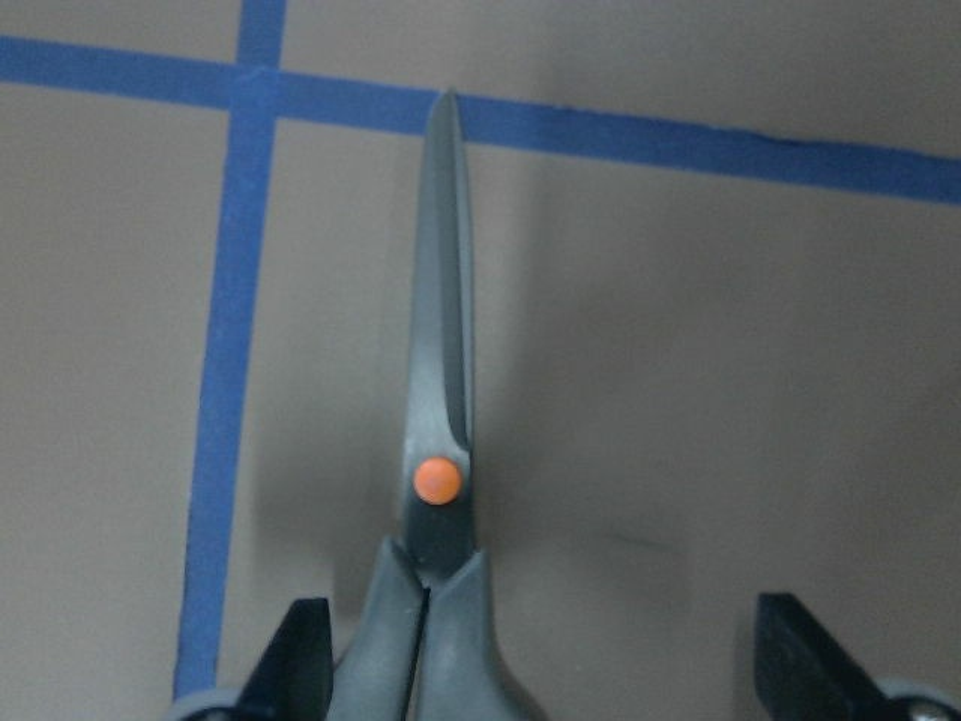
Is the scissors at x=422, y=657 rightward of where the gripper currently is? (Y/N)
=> N
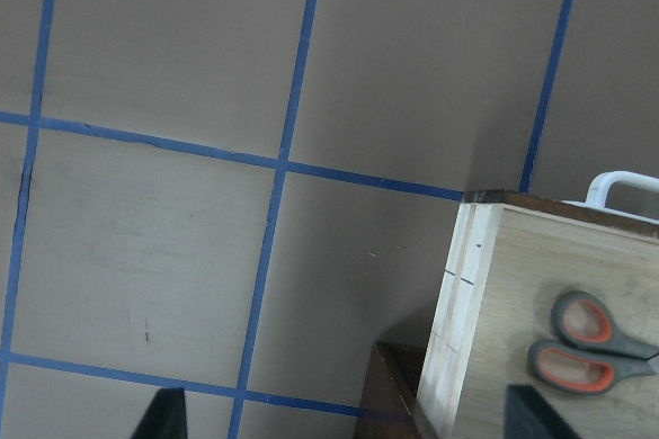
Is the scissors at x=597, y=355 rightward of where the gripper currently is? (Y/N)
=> Y
